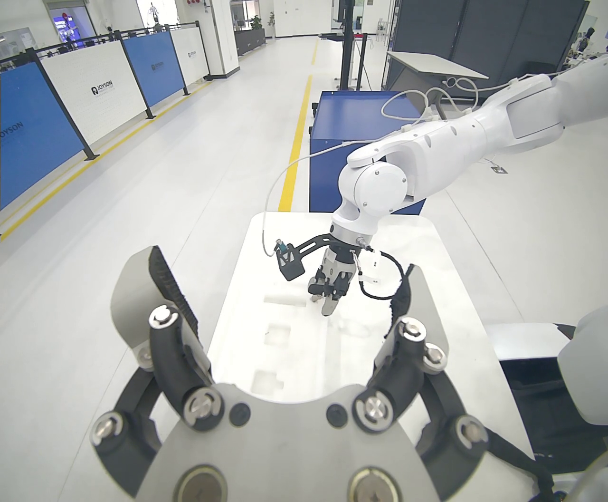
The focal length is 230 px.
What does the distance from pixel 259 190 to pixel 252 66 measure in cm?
570.5

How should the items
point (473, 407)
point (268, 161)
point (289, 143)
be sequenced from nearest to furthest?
point (473, 407), point (268, 161), point (289, 143)

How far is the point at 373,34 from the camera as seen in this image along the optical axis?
464.0 cm

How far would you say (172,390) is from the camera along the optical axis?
0.066 m

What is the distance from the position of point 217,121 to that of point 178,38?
2528 millimetres

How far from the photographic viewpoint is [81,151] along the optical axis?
8.844 ft

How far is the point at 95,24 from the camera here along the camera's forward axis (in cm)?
337.2

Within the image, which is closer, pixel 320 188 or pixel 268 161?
pixel 320 188

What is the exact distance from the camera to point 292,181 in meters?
2.059

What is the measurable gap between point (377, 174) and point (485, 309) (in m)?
1.351

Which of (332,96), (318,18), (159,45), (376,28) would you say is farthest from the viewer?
(318,18)

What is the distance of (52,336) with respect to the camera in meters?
1.177

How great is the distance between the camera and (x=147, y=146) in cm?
283.6

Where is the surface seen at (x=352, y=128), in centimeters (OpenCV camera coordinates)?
(20.8, -43.0, 75.9)

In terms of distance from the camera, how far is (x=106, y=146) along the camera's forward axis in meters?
2.987

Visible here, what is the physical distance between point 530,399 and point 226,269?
4.749 ft

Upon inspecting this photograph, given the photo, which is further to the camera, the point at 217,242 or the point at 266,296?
the point at 217,242

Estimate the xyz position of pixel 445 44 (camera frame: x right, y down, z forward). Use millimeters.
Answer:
(2210, -3010, 2969)

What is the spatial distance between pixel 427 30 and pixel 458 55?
602 millimetres

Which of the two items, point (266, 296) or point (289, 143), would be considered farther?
point (289, 143)

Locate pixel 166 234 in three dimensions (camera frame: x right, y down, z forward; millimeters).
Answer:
(-927, -153, 1681)

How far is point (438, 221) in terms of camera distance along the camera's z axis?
1673mm

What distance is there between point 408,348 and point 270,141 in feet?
9.621
